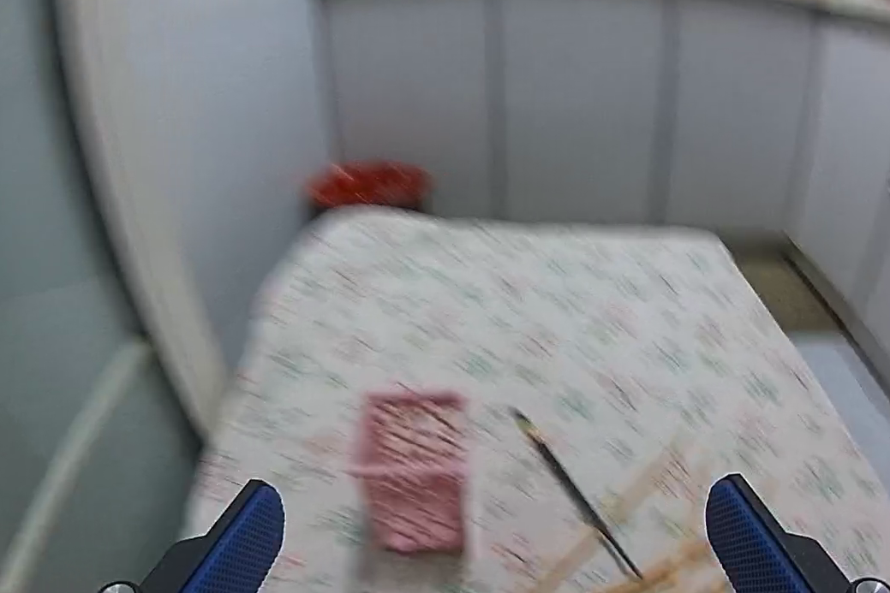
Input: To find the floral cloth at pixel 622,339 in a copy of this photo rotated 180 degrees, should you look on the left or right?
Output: left
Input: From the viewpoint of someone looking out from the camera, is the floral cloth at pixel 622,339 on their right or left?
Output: right
